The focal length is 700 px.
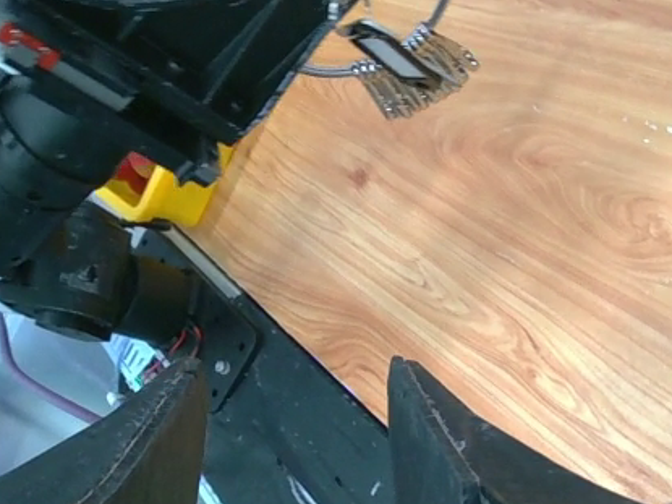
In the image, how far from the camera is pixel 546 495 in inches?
2.96

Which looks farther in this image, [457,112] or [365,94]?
[365,94]

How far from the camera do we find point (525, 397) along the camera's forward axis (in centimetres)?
35.4

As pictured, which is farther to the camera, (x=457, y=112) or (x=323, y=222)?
(x=323, y=222)

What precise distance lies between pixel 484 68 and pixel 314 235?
15.6 centimetres

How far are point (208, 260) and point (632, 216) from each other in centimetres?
32.9

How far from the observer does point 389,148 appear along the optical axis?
47.0 centimetres

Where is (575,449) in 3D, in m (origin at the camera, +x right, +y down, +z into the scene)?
(0.113, 0.094, 0.330)

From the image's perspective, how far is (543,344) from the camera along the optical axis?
1.171ft

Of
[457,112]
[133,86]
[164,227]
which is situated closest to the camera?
[133,86]

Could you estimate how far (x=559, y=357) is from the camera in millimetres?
350

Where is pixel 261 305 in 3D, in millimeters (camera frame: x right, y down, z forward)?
(-55, 39, 505)

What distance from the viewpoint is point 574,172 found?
0.38m

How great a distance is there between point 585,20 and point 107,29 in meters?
0.28

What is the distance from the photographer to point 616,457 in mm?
318

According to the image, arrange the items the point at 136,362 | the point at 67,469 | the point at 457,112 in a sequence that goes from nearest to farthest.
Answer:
the point at 67,469 → the point at 457,112 → the point at 136,362

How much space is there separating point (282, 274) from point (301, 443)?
0.410ft

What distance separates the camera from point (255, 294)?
1.687 ft

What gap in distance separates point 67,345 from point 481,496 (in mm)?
663

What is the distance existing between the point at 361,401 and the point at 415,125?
181 millimetres

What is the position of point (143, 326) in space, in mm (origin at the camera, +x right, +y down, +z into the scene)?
(-144, 56, 507)

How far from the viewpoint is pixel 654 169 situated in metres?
0.35

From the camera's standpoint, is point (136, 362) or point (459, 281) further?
point (136, 362)
